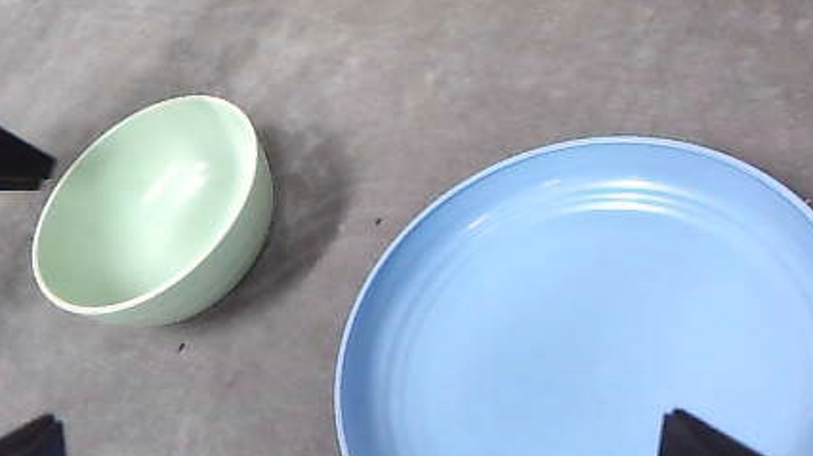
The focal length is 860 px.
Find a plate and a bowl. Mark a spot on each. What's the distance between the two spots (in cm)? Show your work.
Plate: pixel (607, 374), depth ≈ 34.1 cm
Bowl: pixel (151, 208), depth ≈ 51.1 cm
Difference in the image plane ≈ 23.3 cm
Depth difference = 51.1 - 34.1 = 17.0 cm
Distance = √(difference in the image plane² + depth difference²) = √(23.3² + 17.0²) = 28.8 cm
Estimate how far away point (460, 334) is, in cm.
37.5
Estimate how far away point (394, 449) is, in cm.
35.2
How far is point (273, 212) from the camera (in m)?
0.479
